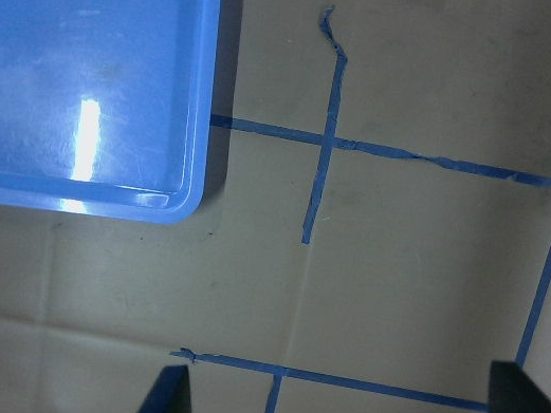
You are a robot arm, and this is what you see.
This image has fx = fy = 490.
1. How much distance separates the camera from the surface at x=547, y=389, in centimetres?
approx. 49.5 centimetres
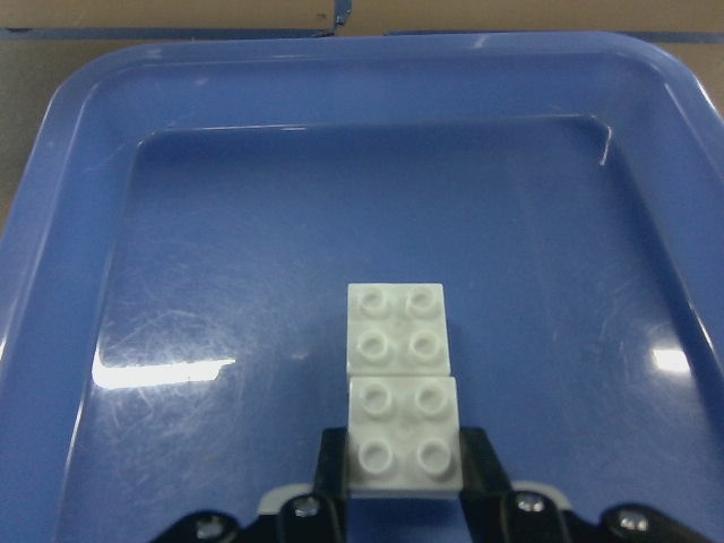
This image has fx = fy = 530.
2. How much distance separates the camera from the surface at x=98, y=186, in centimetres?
approx. 20.8 centimetres
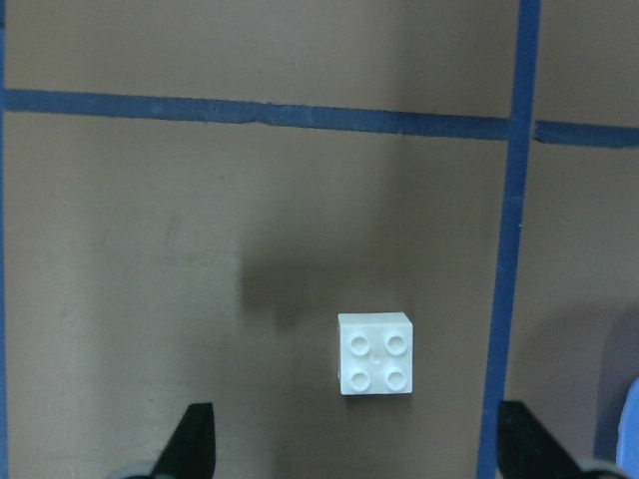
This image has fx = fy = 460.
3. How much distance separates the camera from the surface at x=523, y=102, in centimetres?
approx. 21.0 centimetres
